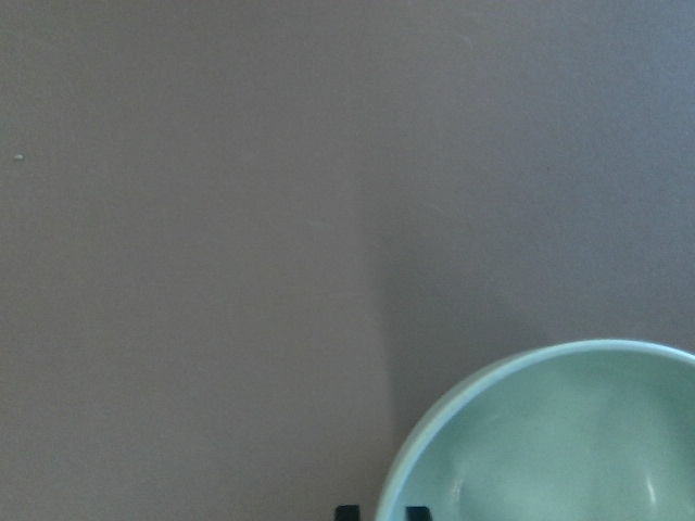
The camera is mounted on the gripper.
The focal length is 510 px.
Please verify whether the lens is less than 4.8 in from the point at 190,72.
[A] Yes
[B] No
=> [B] No
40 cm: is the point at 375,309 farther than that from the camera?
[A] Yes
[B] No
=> [B] No
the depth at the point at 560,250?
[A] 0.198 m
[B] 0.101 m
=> [A] 0.198 m
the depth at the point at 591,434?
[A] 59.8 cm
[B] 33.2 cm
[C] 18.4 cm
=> [C] 18.4 cm
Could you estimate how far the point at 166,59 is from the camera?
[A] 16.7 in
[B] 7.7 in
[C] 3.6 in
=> [B] 7.7 in
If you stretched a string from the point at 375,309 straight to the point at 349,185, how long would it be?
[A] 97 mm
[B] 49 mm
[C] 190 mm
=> [B] 49 mm
